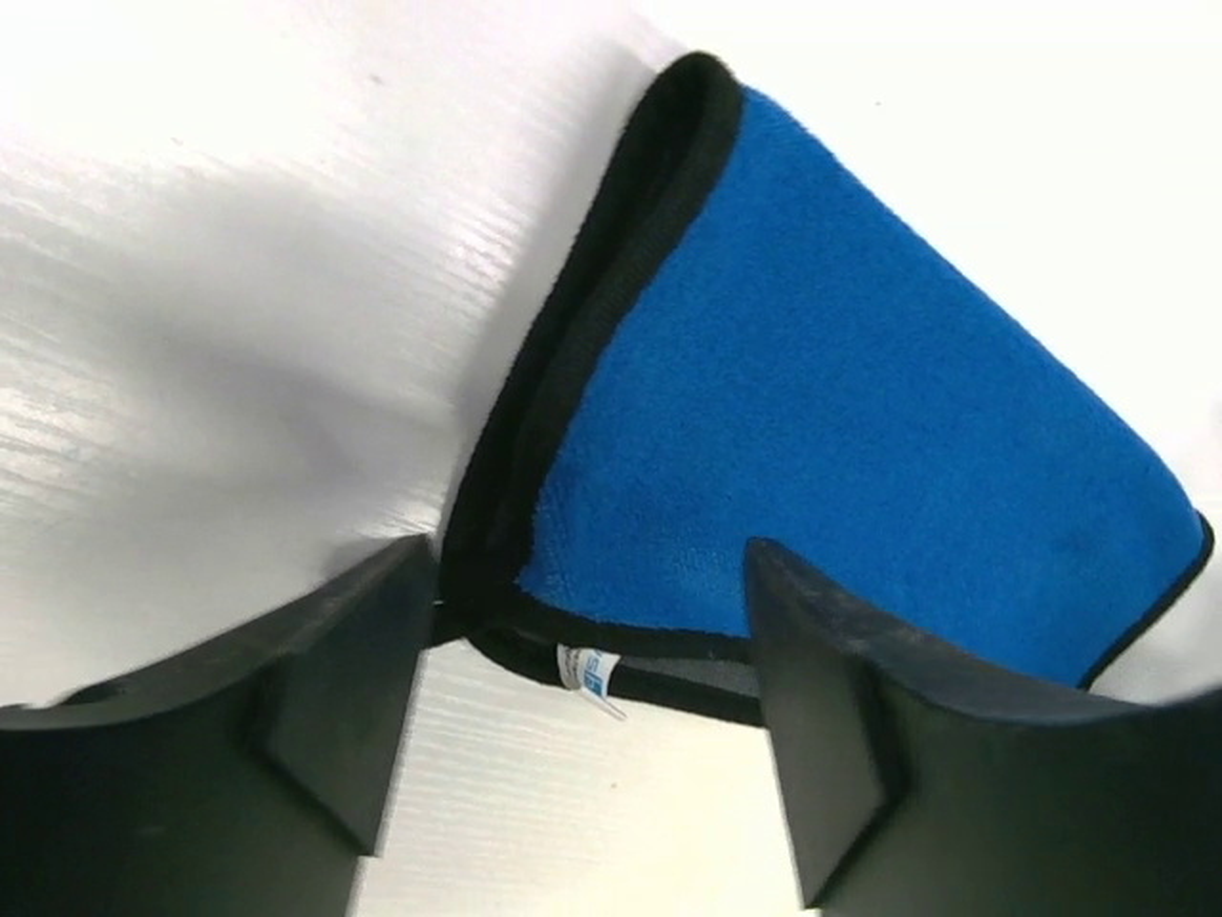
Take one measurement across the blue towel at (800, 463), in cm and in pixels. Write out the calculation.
Real span ≈ 13.9 cm
Edges: (629, 652), (967, 281)
Span in the image = √((967 − 629)² + (652 − 281)²) = 502 px
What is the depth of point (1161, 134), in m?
0.253
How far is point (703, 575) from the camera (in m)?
0.197
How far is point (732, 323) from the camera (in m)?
0.178
